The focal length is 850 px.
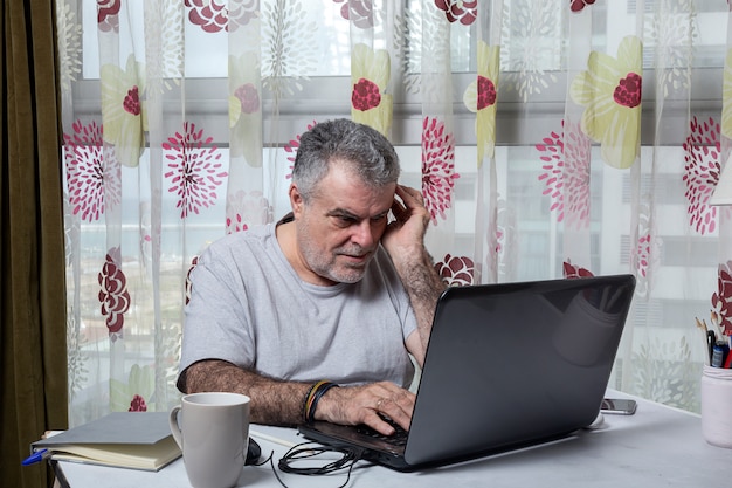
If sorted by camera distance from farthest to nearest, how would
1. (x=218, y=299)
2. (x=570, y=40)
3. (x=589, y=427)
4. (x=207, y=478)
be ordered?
(x=570, y=40) → (x=218, y=299) → (x=589, y=427) → (x=207, y=478)

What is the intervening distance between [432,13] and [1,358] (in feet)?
4.77

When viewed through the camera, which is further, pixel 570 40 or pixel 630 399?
pixel 570 40

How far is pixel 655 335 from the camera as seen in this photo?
2.14 metres

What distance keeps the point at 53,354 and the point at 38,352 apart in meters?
0.05

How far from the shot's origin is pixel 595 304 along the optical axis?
117cm

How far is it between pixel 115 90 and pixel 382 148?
930 mm

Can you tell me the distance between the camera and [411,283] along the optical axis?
175 centimetres

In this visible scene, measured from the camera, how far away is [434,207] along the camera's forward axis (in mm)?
2145

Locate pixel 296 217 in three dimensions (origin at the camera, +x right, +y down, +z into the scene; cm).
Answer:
(-14, -5, 172)

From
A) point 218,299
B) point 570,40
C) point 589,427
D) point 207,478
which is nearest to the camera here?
point 207,478

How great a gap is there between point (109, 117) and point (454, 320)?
1.51 m

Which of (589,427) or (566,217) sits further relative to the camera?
(566,217)

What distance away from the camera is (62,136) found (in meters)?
2.28

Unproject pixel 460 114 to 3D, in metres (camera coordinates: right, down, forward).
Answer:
(0.24, -0.33, 2.20)

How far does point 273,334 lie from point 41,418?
0.97 metres

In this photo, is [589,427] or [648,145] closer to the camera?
[589,427]

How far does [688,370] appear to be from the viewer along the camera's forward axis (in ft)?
6.95

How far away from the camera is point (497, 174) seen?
7.10 feet

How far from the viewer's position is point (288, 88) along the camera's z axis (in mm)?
2242

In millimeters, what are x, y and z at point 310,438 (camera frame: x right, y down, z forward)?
(-80, 278, 1223)

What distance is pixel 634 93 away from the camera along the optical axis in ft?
6.75

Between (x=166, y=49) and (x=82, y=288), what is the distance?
0.67 meters
